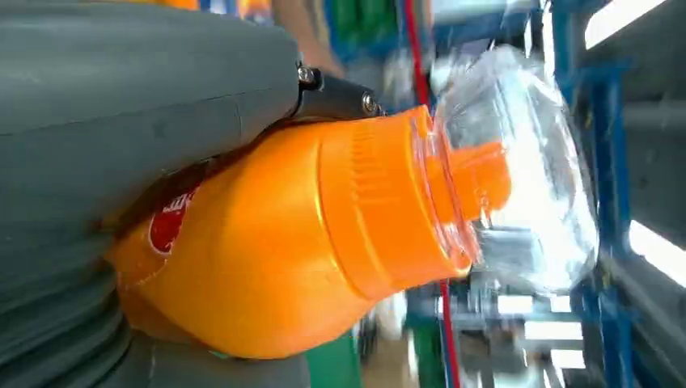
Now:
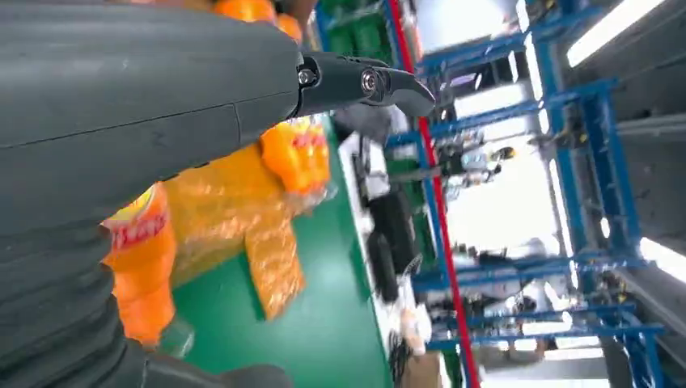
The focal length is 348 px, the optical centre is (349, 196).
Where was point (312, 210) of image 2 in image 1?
hidden
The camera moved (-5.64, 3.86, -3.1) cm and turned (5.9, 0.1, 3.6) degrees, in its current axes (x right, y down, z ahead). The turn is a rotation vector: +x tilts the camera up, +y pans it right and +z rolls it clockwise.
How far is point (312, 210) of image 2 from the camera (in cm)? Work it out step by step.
Match in image 1: hidden, so can't triangulate
Estimated depth ≈ 63.5 cm
